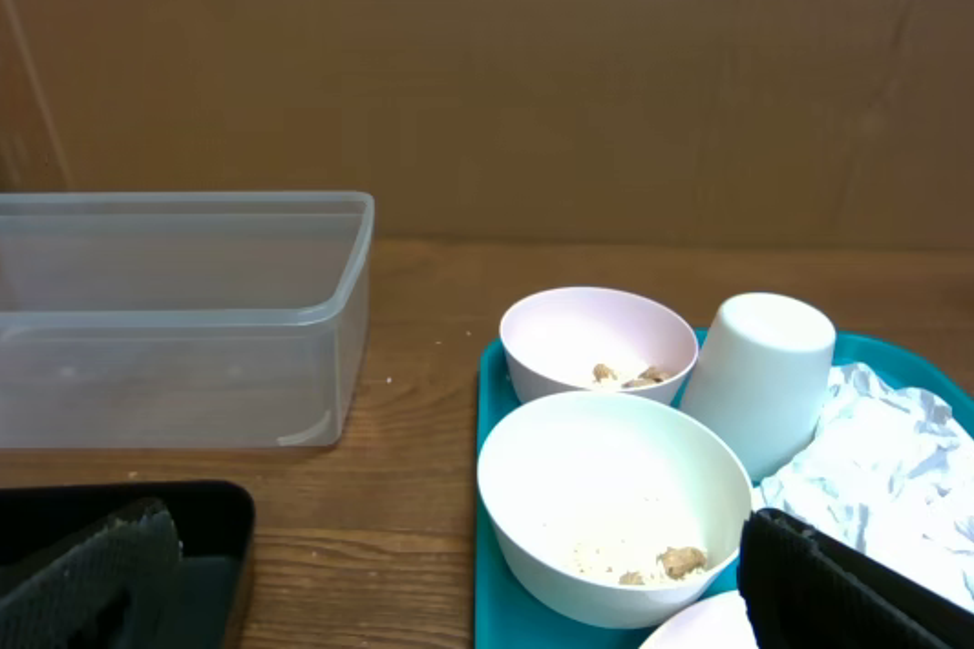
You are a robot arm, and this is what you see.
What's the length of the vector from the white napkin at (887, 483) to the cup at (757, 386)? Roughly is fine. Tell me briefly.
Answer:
Straight line: 3 inches.
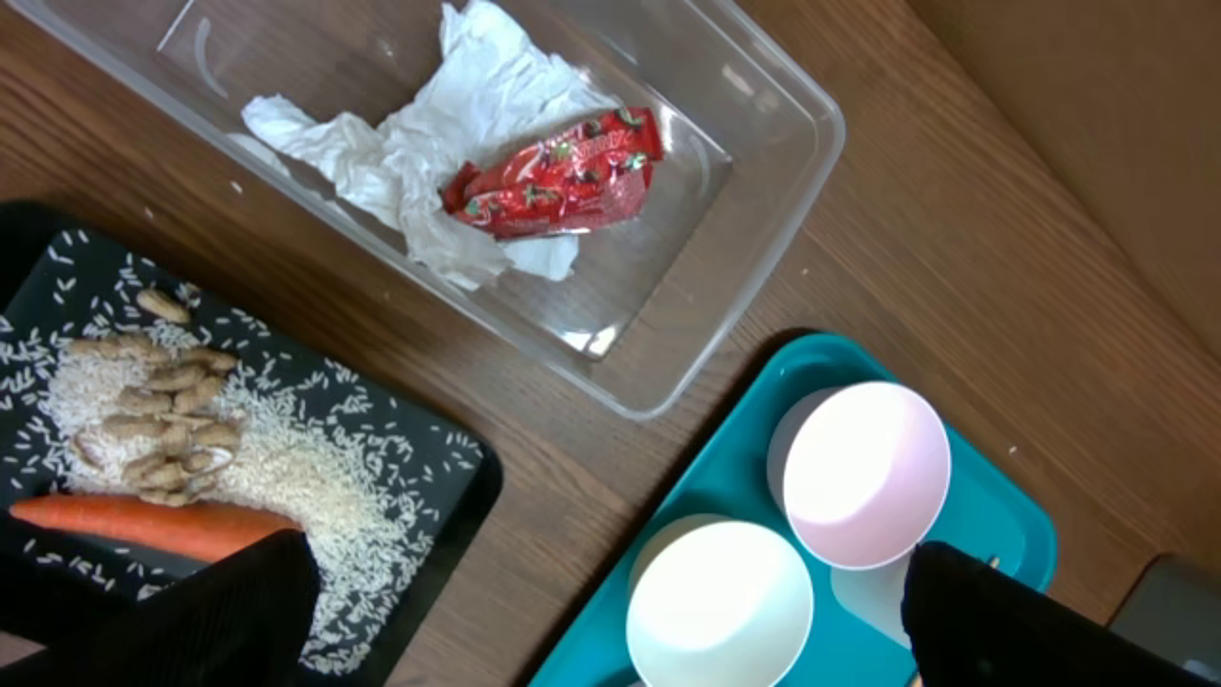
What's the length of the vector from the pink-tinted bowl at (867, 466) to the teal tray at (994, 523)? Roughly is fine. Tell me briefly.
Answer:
Straight line: 5 inches.
